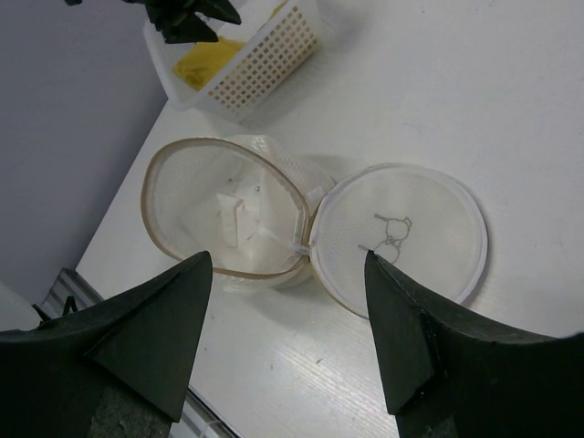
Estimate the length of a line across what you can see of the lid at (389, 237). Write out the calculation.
True span: about 16.1 cm
Opposite edges: (311, 250), (485, 223)
Apparent span = sqrt((485 - 311)^2 + (250 - 223)^2) = 176 px
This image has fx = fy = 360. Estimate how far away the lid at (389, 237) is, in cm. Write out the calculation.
Distance from the camera = focal length * true span / apparent span = 360 * 16.1 / 176 = 32.9 cm
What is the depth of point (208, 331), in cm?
45.5
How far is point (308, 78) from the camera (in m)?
0.529
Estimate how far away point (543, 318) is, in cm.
27.8
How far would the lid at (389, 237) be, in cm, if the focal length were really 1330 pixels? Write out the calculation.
Distance from the camera = focal length * true span / apparent span = 1330 * 16.1 / 176 = 121.7 cm
